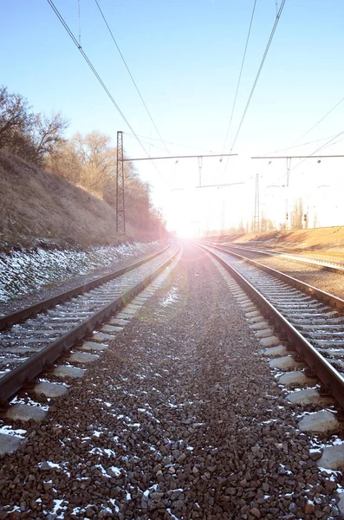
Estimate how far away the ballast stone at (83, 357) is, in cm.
416.4
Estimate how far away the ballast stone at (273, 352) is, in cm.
446.5
